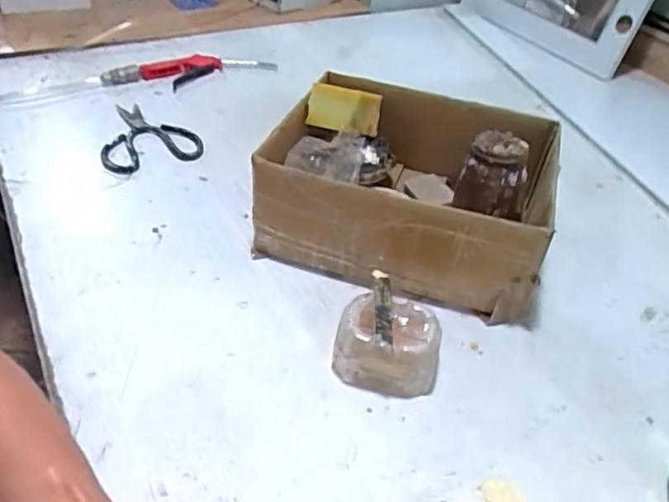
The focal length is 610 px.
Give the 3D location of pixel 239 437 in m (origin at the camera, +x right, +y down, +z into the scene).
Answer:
(-0.083, 0.164, 0.534)

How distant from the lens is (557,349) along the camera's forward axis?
64.5cm

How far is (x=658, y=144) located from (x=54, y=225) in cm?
94.1

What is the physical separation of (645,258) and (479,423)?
37.1 centimetres

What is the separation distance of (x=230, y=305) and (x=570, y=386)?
1.182 ft

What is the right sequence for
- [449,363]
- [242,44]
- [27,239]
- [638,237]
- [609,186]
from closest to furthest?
[449,363] → [27,239] → [638,237] → [609,186] → [242,44]

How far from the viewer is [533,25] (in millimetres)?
1348

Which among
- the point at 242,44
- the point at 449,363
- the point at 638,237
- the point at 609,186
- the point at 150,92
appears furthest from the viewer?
the point at 242,44

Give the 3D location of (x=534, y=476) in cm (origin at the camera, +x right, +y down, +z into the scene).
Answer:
(17.4, 19.6, 52.5)

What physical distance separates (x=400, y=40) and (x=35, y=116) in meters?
0.703

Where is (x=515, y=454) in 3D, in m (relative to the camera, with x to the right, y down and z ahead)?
(0.161, 0.181, 0.539)

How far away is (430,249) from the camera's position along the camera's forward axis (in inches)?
24.93

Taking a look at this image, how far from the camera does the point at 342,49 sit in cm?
121.5

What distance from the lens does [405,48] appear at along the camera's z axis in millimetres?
1227

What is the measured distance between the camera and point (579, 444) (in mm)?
559

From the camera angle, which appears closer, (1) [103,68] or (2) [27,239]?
(2) [27,239]

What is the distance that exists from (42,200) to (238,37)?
57.3 cm

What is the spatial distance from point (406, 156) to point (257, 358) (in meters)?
0.402

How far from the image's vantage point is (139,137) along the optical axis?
2.918 feet

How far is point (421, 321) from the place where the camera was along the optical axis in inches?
22.54

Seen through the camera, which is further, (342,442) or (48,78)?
(48,78)

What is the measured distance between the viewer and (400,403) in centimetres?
57.2

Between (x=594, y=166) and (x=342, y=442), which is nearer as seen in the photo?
(x=342, y=442)
